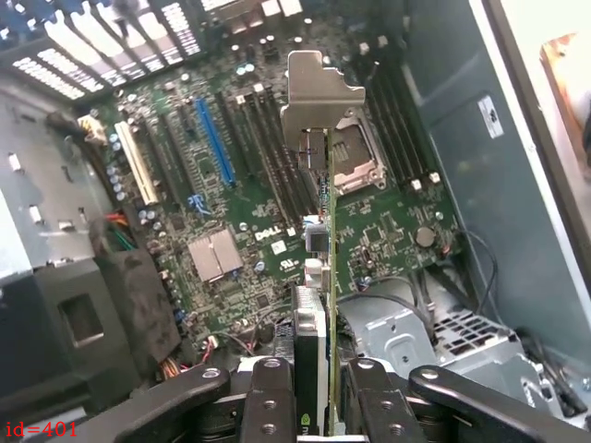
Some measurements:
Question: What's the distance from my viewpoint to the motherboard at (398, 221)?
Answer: Approx. 381 mm

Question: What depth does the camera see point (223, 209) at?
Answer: Approx. 375 mm

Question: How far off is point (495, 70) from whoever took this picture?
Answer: Approx. 234 mm

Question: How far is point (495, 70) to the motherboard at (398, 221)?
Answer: Approx. 178 mm

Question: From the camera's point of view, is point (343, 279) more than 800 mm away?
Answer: No

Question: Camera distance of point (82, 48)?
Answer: Approx. 294 mm

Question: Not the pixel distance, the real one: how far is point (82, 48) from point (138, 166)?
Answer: Approx. 110 mm

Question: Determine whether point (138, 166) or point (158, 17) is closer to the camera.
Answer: Point (158, 17)

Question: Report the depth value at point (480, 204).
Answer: Approx. 329 mm

